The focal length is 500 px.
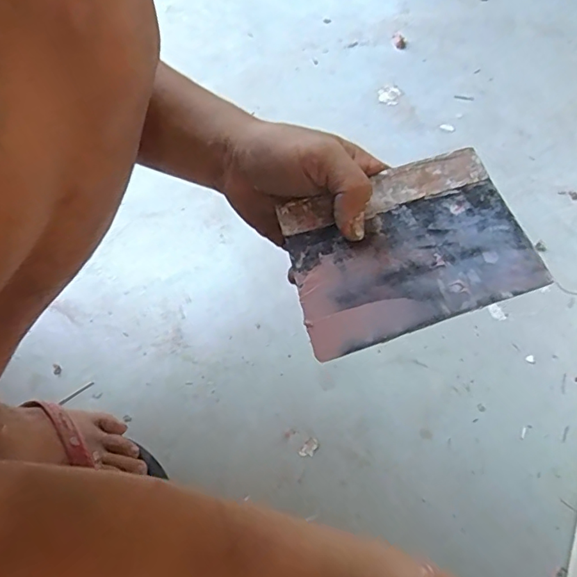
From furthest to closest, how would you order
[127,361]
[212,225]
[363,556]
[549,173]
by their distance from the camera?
[549,173], [212,225], [127,361], [363,556]

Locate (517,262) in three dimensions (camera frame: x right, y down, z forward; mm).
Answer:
(131, -15, 283)

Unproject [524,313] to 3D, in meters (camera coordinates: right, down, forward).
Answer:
(0.256, 0.027, 0.535)

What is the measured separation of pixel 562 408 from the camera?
0.469 metres

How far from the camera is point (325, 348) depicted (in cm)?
26.8

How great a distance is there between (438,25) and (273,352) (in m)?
0.808

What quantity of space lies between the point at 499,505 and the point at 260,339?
10.67 inches

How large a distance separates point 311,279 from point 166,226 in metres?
0.383

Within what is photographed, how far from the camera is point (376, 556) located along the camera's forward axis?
261 millimetres

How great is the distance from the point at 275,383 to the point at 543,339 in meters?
0.285

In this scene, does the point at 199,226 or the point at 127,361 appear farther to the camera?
the point at 199,226

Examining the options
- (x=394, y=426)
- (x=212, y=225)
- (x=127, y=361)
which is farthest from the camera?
(x=212, y=225)

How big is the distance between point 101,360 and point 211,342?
0.371ft

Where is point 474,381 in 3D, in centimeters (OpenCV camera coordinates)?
(18.6, 9.3, 49.2)

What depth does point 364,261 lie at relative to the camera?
28.7cm

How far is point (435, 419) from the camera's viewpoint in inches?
18.59

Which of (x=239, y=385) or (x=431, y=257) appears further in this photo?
(x=239, y=385)

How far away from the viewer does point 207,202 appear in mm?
627

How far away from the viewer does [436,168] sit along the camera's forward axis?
306mm

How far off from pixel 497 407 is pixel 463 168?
0.269 meters

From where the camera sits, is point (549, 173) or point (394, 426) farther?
point (549, 173)

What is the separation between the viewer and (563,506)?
0.417 metres

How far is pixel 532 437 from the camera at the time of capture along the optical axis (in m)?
0.455
